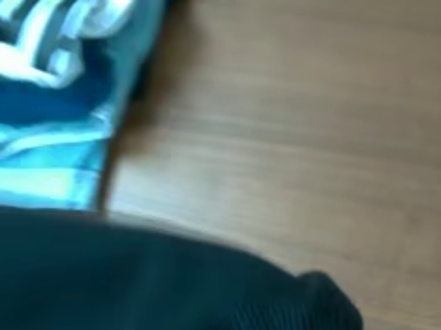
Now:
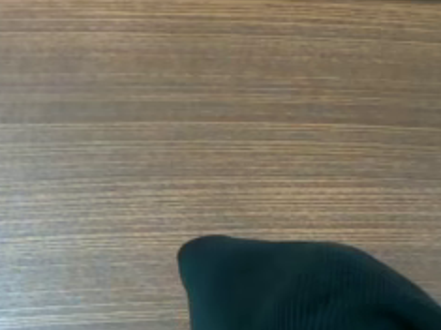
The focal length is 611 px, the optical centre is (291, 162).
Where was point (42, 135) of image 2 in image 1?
[435, 45]
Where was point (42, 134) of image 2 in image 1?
[435, 43]
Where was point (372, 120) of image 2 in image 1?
out of view
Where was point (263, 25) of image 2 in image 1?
out of view
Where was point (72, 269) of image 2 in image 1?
out of view
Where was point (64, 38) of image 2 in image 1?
out of view
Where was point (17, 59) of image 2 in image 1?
out of view
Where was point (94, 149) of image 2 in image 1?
out of view
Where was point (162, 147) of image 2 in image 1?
out of view
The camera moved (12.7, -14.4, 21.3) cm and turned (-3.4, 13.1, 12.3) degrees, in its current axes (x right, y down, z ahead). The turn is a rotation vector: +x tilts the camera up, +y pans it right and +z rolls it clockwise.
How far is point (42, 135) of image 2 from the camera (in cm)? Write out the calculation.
Same point in image 1: (435, 45)
Lens distortion: small
Corrected for the turn = (435, 45) rotated by (3.4, -13.1, -12.3) degrees = (263, -3)
Disparity in x = 263 - 42 = 221 px
Pixels from centre = 263 - 291 = -28 px
Depth = (focal length * move right - pixels from centre * move ahead) / disparity = (611 * 12.7 - (-28) * 21.3) / 221 = (7759.7 - (-596.4)) / 221 = 8356.1 / 221 = 37.8 cm
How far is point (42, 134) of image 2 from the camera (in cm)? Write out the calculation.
Same point in image 1: (435, 43)
Lens distortion: small
Corrected for the turn = (435, 43) rotated by (3.4, -13.1, -12.3) degrees = (263, -5)
Disparity in x = 263 - 42 = 221 px
Pixels from centre = 263 - 291 = -28 px
Depth = (focal length * move right - pixels from centre * move ahead) / disparity = (611 * 12.7 - (-28) * 21.3) / 221 = (7759.7 - (-596.4)) / 221 = 8356.1 / 221 = 37.8 cm
